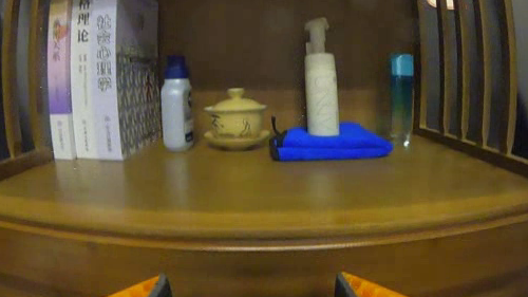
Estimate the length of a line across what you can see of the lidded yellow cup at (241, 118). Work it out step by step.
True size ~ 7.0 cm
Opposite edges: (209, 118), (264, 118)
Size in the image = 264 - 209 = 55 px
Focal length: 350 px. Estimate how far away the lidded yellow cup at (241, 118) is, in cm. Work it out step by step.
Depth = focal length * true size / size in the image = 350 * 7.0 / 55 = 44.5 cm
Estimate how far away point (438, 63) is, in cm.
47.4
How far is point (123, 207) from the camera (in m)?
0.249
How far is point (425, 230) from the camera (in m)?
0.205
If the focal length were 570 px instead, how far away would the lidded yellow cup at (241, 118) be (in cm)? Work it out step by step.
Depth = focal length * true size / size in the image = 570 * 7.0 / 55 = 72.5 cm
